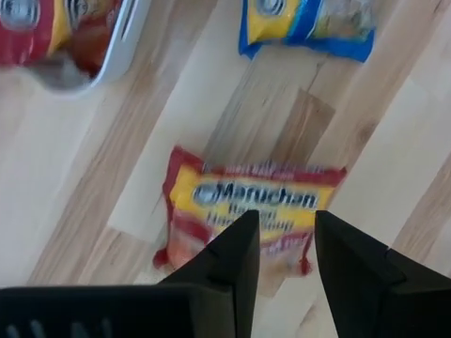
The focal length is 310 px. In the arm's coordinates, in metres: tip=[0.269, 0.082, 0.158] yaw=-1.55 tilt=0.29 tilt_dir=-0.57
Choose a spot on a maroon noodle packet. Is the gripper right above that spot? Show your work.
Maroon noodle packet: at (235, 195)
Spot straight below the gripper: (248, 181)
Error right in the picture ≈ -0.009 m
Error up in the picture ≈ -0.011 m
Picture right, in the arm's axes = (cos(yaw), sin(yaw)) = (cos(-1.55), sin(-1.55)) = (0.021, -1.000)
Picture up, in the arm's axes = (-sin(yaw), cos(yaw)) = (1.000, 0.021)
Move = error right · picture right + error up · picture up = -0.009 · (0.021, -1.000) + (-0.011) · (1.000, 0.021) = (-0.011, 0.009) m
New position = tip + move = (0.269, 0.082) + (-0.011, 0.009) = (0.258, 0.091) m
Length of the move = √((-0.011)² + 0.009²) = 0.014 m
Lined up (within 0.02 m)? 0.014 < 0.02, so yes
